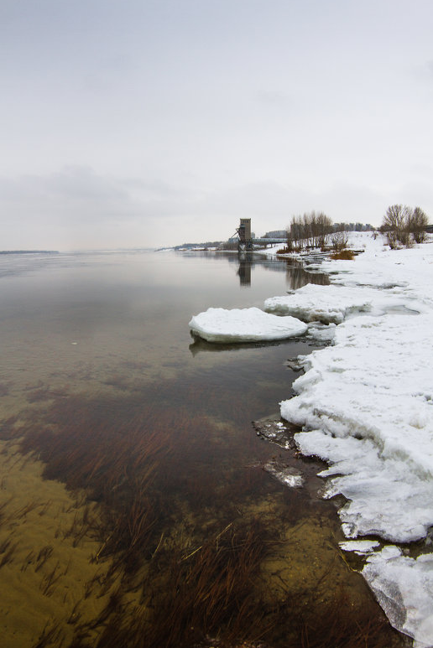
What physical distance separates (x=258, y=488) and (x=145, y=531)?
1408mm

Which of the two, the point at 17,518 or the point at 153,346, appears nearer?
the point at 17,518

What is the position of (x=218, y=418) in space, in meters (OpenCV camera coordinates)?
(0.04, 1.69, 5.65)

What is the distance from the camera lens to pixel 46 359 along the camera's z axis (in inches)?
344

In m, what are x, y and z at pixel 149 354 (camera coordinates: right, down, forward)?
(-1.92, 0.88, 9.23)

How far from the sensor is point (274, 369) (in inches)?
319

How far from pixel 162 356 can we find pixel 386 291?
15.5 meters

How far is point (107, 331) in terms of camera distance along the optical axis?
11.8 meters

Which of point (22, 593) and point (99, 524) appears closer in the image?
point (22, 593)

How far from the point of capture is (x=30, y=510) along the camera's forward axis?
359 centimetres

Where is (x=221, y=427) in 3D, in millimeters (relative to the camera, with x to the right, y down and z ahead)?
(80, 1744, 5372)

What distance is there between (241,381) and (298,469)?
3.17 m

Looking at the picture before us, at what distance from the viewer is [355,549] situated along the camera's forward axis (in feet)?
9.99

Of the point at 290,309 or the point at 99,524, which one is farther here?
the point at 290,309

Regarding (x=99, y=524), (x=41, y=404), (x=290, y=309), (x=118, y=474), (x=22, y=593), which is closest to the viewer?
(x=22, y=593)

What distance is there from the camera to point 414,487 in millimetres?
3472

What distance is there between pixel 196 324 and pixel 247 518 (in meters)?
7.86

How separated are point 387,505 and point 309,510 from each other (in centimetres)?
82

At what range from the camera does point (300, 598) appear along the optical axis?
2.63m

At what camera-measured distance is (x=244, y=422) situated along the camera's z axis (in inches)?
218

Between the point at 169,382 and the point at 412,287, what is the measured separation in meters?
17.6

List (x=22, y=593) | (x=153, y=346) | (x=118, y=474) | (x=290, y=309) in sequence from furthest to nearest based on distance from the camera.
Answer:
(x=290, y=309) → (x=153, y=346) → (x=118, y=474) → (x=22, y=593)

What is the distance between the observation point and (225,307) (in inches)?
660
